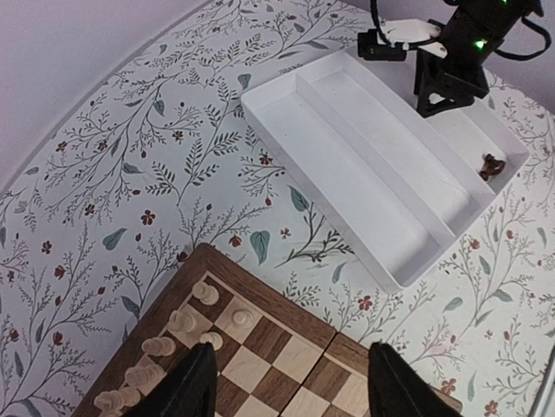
(1) how much do we shift the wrist sideways to center the fingers on the white tray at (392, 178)
Round it.
Solution: right 4 in
(2) Moving forward 20 in along where it's aimed, does the hand stay short of the white tray?
Solution: no
